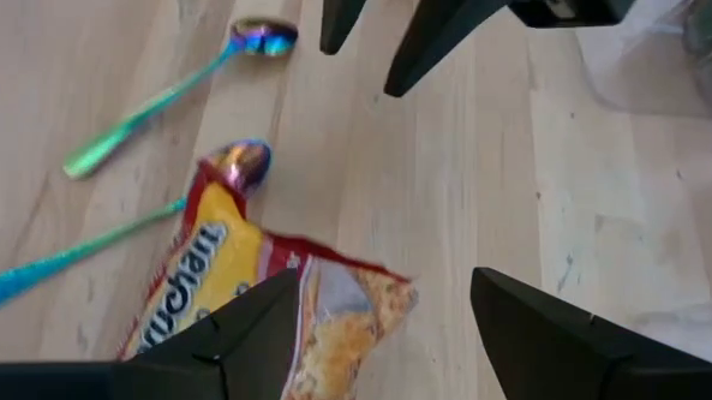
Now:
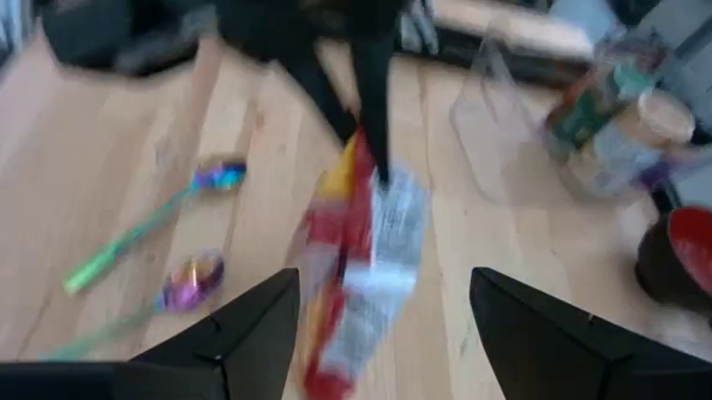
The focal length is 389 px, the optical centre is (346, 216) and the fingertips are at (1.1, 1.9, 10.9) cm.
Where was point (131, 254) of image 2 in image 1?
[149, 134]
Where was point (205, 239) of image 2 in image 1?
[244, 124]
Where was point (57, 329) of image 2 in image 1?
[58, 223]
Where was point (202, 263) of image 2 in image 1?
[245, 153]
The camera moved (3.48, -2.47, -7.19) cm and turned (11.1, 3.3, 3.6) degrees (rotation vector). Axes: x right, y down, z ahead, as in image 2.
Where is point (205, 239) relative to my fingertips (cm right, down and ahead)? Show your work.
Match in image 1: (244, 124)
Lens distortion: small
Corrected for the turn = (244, 124) rotated by (-11.1, -3.3, -3.6) degrees = (219, 207)
Shift in y = 207 - 239 = -32 px
Pixels from centre = 207 - 216 = -9 px
Depth = (focal length * move down - pixels from centre * move ahead) / shift = (389 * (-2.47) - (-9) * (-7.19)) / (-32) = (-960.83 - 64.71) / (-32) = -1025.54 / (-32) = 32.0 cm
Right of the camera = (x - centre x) * depth / focal length = (205 - 346) * 32.0 / 389 = -11.6 cm
Down from the camera = (y - centre y) * depth / focal length = (239 - 216) * 32.0 / 389 = 1.9 cm
From the fingertips = (right, down, depth) - fingertips = (-11.6, 1.9, 32.0) - (1.1, 1.9, 10.9) = (-12.7, 0.0, 21.1) cm
Between the fingers? no
